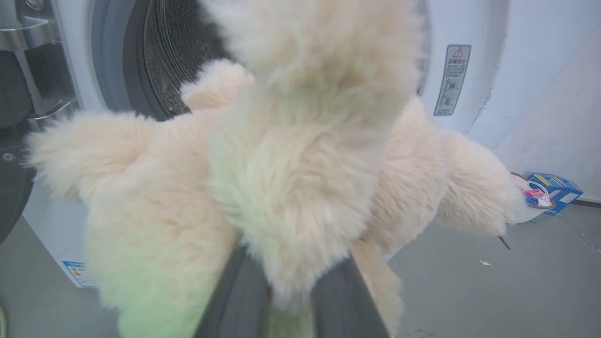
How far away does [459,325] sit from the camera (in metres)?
0.64

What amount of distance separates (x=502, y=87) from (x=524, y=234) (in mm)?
1211

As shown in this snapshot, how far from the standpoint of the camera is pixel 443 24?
223 mm

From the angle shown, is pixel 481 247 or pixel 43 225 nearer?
pixel 43 225

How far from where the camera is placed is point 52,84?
0.22 m

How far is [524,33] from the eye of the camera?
0.700ft

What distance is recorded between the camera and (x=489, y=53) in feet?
0.77

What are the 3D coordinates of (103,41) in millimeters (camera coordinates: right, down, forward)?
(-185, -130, 211)

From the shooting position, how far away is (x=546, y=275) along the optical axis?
866mm

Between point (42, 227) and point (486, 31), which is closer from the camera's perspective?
point (486, 31)

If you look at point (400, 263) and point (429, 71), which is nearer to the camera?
point (429, 71)

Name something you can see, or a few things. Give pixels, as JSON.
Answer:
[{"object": "plush laundry", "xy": [291, 164]}, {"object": "blue box", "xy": [557, 190]}]

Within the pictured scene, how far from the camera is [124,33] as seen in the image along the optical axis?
210mm

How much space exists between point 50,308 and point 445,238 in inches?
45.88

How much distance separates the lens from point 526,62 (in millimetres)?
232

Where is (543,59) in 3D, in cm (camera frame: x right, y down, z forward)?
(26.6, -12.7, 23.0)

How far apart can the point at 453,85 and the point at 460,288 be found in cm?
76.1

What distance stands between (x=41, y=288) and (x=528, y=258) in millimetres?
1577
